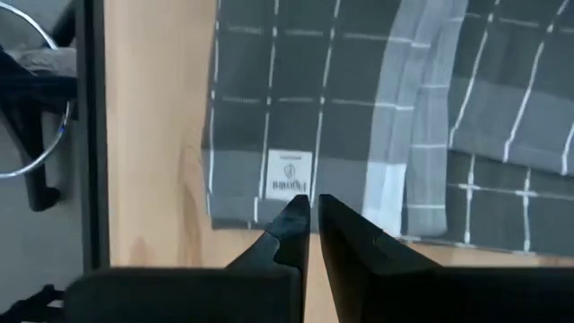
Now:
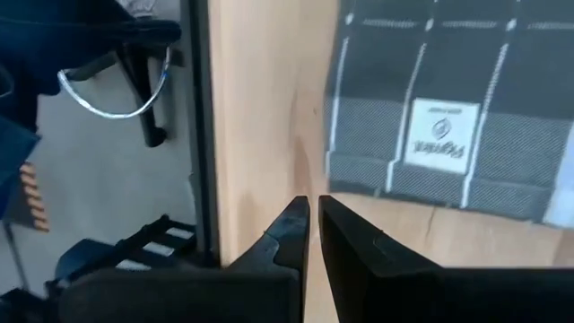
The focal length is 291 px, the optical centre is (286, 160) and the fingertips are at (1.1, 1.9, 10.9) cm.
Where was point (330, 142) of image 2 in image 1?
[209, 186]
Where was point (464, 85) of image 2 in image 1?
[300, 139]
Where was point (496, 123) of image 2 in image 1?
[324, 165]
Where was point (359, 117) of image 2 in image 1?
[230, 166]
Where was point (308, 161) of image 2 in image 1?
[195, 205]
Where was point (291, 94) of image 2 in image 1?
[179, 149]
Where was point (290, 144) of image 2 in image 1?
[178, 191]
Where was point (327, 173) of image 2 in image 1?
[209, 212]
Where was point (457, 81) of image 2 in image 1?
[295, 136]
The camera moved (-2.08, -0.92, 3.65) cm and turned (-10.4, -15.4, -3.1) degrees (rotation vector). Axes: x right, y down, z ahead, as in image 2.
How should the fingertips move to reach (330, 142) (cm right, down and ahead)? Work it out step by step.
In image 1: (209, 186)
Lens distortion: small
Without the rotation = (209, 186) rotated by (10.4, 15.4, 3.1) degrees = (289, 131)
Shift in x = 289 − 330 = -41 px
Pixels from centre = 289 − 286 = 3 px
Depth = (focal length × move right − pixels from centre × move ahead) ÷ shift = (291 × (-2.08) − 3 × 3.65) ÷ (-41) = (-605.28 − 10.95) ÷ (-41) = -616.23 ÷ (-41) = 15.0 cm
Right of the camera = (x − centre x) × depth ÷ focal length = (330 − 286) × 15.0 ÷ 291 = 2.3 cm
Down from the camera = (y − centre y) × depth ÷ focal length = (142 − 160) × 15.0 ÷ 291 = -0.9 cm
Offset = (right, down, depth) − fingertips = (2.3, -0.9, 15.0) − (1.1, 1.9, 10.9) = (1.2, -2.8, 4.1) cm
Would the fingertips close on that exact spot? no
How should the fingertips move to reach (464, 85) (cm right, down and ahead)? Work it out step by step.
In image 1: (300, 139)
Lens distortion: small
Without the rotation = (300, 139) rotated by (10.4, 15.4, 3.1) degrees = (386, 85)
Shift in x = 386 − 464 = -78 px
Pixels from centre = 386 − 286 = 100 px
Depth = (focal length × move right − pixels from centre × move ahead) ÷ shift = (291 × (-2.08) − 100 × 3.65) ÷ (-78) = (-605.28 − 365) ÷ (-78) = -970.28 ÷ (-78) = 12.4 cm
Right of the camera = (x − centre x) × depth ÷ focal length = (464 − 286) × 12.4 ÷ 291 = 7.6 cm
Down from the camera = (y − centre y) × depth ÷ focal length = (85 − 160) × 12.4 ÷ 291 = -3.2 cm
Offset = (right, down, depth) − fingertips = (7.6, -3.2, 12.4) − (1.1, 1.9, 10.9) = (6.5, -5.1, 1.5) cm
Would the fingertips close on that exact spot? no
